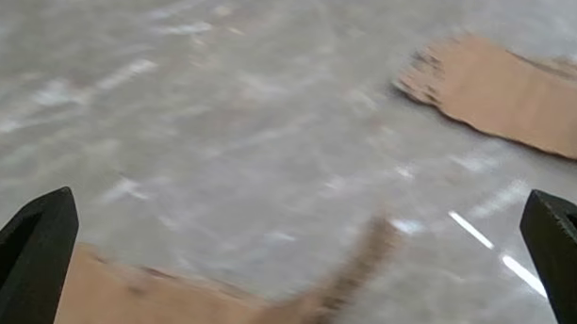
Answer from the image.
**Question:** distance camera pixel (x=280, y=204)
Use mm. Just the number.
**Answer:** 225

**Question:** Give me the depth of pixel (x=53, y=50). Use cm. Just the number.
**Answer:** 30.1

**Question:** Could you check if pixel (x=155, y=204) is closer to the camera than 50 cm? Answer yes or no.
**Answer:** Yes

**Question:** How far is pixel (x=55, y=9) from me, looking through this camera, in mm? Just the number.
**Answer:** 323

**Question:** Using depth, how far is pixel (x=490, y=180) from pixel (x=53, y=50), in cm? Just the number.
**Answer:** 21.2

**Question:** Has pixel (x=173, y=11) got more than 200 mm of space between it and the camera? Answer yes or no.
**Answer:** Yes

